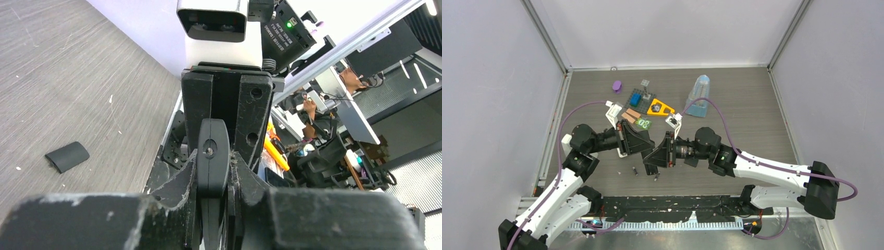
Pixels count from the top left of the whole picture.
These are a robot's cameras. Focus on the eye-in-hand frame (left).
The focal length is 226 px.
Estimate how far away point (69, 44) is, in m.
0.511
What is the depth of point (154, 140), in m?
0.550
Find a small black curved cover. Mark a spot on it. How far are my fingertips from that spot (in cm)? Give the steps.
Where the fingertips would meet: at (216, 153), depth ≈ 14.9 cm
Small black curved cover: at (67, 156), depth ≈ 37.3 cm
Ahead = object depth - fingertip depth = 37.3 - 14.9 = 22.4 cm
Right of the fingertips ≈ -25.3 cm
Down from the fingertips ≈ 3.3 cm
Total distance = sqrt(ahead^2 + right^2 + down^2) = sqrt(22.4^2 + (-25.3)^2 + 3.3^2) = 34.0 cm
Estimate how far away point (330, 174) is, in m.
2.785
